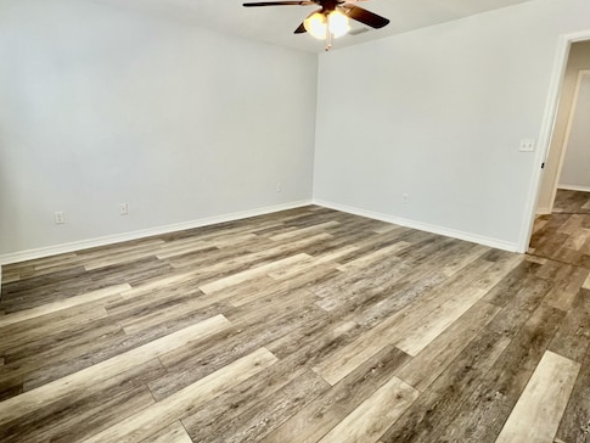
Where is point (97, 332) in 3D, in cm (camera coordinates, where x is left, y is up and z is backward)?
(122, -68, -190)

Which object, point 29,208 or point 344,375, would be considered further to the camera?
point 29,208

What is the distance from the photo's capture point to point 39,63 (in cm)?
258

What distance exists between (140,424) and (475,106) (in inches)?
159

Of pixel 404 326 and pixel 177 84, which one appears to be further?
pixel 177 84

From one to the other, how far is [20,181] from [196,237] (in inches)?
68.0

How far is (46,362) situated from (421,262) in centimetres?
299

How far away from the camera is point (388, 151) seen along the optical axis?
4.39 m

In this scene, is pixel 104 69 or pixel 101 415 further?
pixel 104 69

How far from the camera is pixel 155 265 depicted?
284 centimetres

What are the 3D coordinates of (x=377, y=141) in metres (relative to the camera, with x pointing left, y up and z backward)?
(-1.10, 1.10, -4.47)

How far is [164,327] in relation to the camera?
199cm

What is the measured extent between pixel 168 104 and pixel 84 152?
1.03 meters

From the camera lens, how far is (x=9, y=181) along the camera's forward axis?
2622 millimetres

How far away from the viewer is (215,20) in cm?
331

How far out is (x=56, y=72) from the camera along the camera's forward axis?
2.68m

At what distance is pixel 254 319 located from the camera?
214 cm

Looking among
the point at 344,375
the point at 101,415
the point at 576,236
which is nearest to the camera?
the point at 101,415

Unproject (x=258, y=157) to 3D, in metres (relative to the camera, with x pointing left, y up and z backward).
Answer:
(0.54, 0.92, -4.51)

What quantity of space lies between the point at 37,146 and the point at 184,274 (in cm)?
180

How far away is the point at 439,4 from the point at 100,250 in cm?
409

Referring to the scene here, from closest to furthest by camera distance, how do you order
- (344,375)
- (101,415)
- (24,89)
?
(101,415)
(344,375)
(24,89)

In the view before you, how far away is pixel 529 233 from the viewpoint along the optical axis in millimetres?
3545
